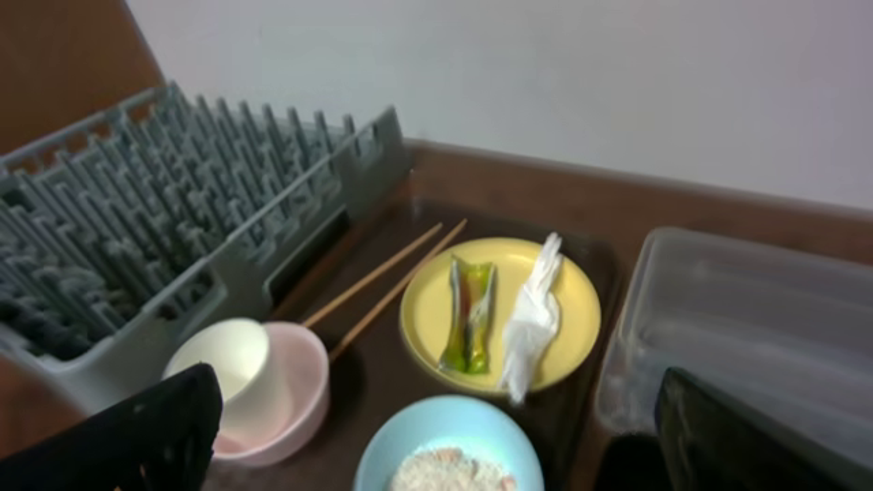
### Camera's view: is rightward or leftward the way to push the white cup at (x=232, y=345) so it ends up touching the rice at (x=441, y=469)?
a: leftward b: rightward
b: rightward

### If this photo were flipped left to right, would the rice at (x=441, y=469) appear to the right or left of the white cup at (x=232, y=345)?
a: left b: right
a: left

